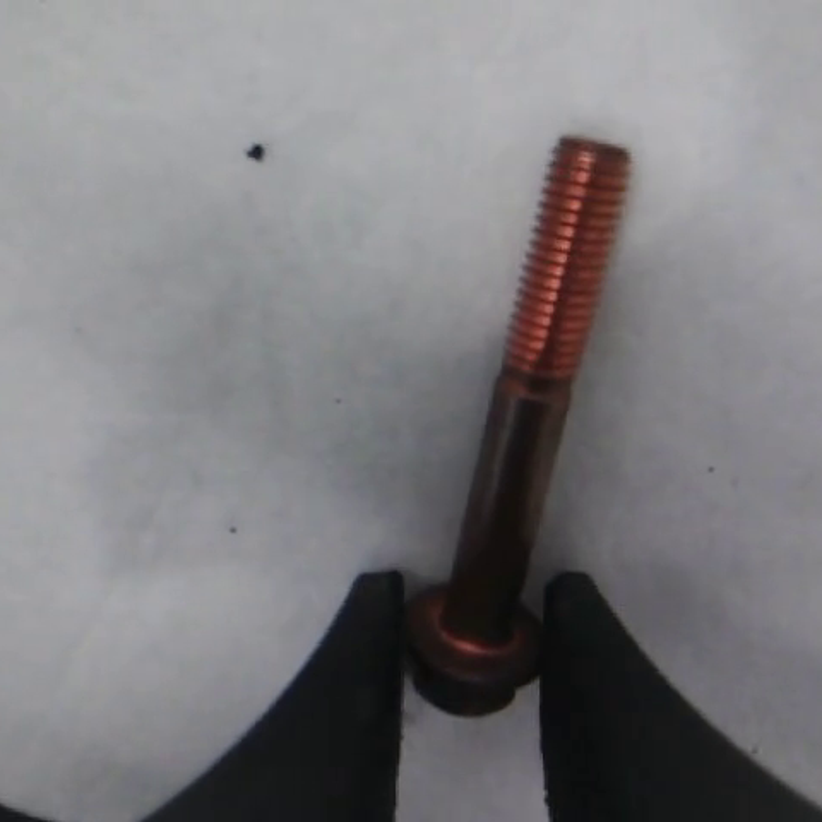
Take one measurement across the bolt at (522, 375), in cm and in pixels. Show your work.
True size: about 7.1 cm
Endpoints: (458, 715), (567, 137)
Size in the image = sqrt((567 - 458)^2 + (715 - 137)^2) = 588 px
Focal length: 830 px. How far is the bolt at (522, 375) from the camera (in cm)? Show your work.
Distance from the camera = focal length * true size / size in the image = 830 * 7.1 / 588 = 10.0 cm
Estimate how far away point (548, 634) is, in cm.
9.0
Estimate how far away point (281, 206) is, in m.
0.10
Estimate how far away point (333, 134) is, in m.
0.09
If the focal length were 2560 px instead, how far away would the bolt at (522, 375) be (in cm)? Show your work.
Distance from the camera = focal length * true size / size in the image = 2560 * 7.1 / 588 = 30.9 cm
